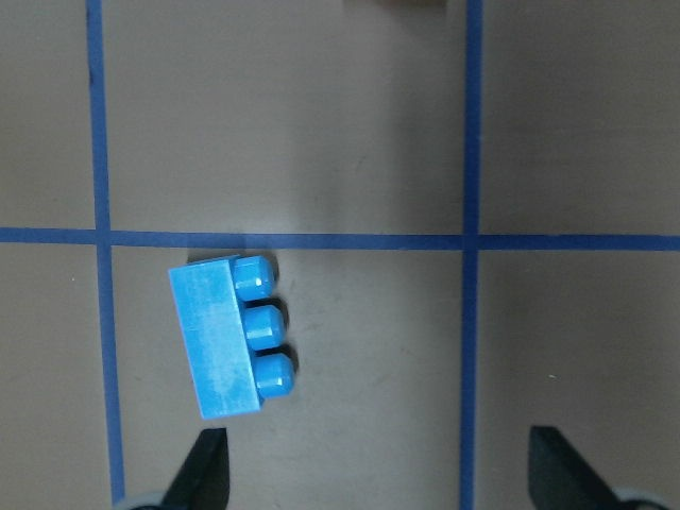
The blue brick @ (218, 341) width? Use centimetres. 6
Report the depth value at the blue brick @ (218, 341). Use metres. 0.29
